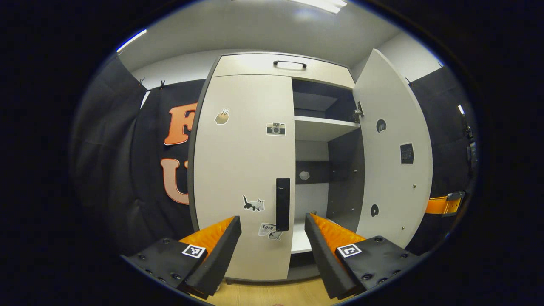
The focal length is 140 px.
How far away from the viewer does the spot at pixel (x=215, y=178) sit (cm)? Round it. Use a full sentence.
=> The z-distance from the camera to the spot at pixel (x=215, y=178) is 31 cm.
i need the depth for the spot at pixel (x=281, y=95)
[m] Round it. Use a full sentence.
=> The z-distance from the camera to the spot at pixel (x=281, y=95) is 0.35 m.
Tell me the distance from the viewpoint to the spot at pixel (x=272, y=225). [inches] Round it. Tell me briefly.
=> The spot at pixel (x=272, y=225) sits 12 in from the camera.
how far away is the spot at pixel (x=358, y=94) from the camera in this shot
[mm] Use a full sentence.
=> Measured from the camera, the spot at pixel (x=358, y=94) is 374 mm away.
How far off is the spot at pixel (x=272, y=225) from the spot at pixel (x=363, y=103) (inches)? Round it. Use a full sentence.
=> The distance separating the spot at pixel (x=363, y=103) and the spot at pixel (x=272, y=225) is roughly 20 in.
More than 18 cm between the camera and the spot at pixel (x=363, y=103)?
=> yes
